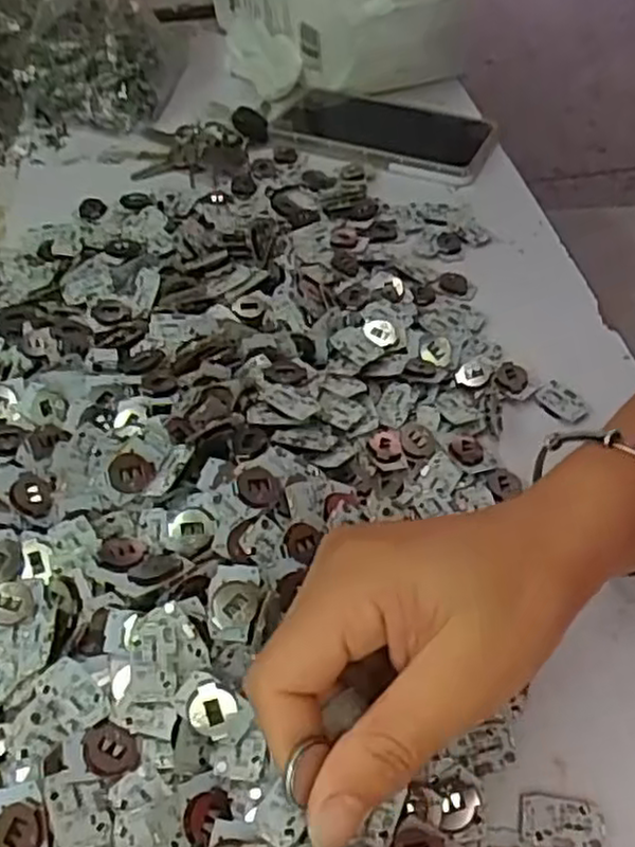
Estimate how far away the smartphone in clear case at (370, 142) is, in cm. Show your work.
Edge pixels: (279, 113), (490, 153)
Physical size ~ 16.5 cm
Size in the image = sqrt((490 - 279)**2 + (153 - 113)**2) = 215 px
Focal length ~ 750 px
Depth = focal length * physical size / size in the image = 750 * 16.5 / 215 = 57.6 cm
